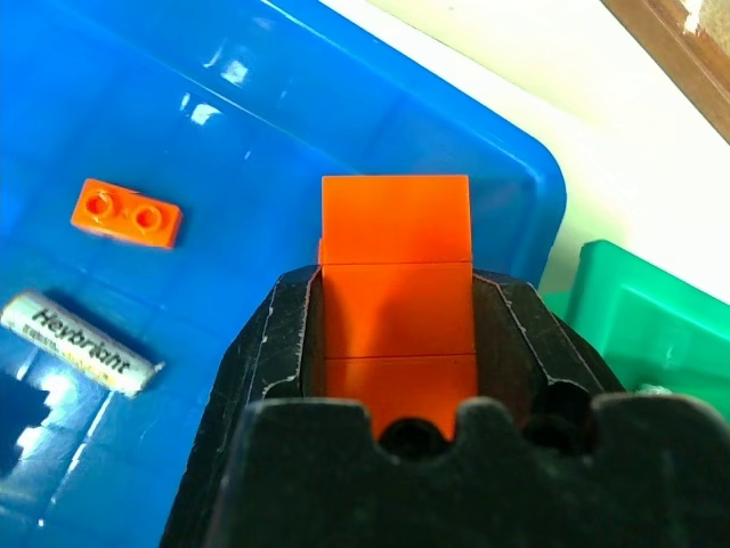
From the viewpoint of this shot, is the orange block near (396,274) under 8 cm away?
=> no
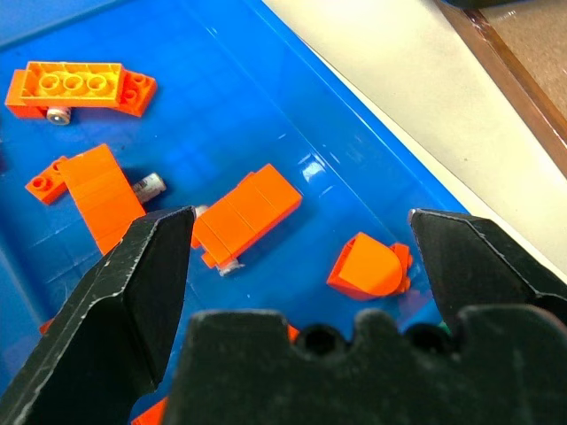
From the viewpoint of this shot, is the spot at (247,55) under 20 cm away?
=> no
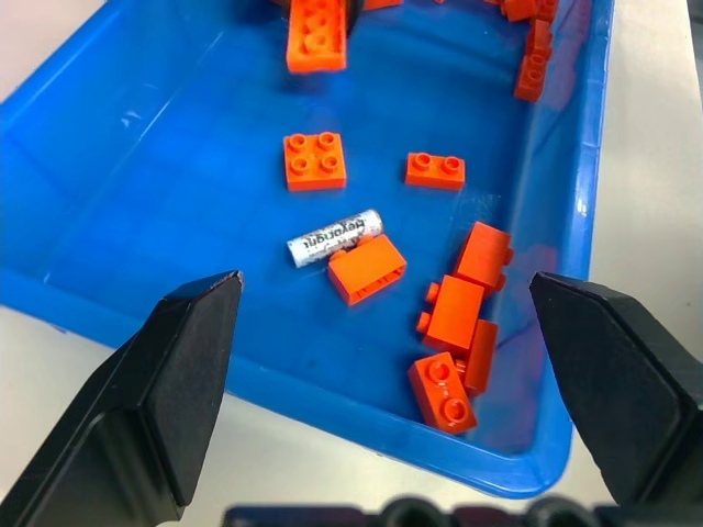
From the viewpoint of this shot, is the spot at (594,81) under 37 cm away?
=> yes
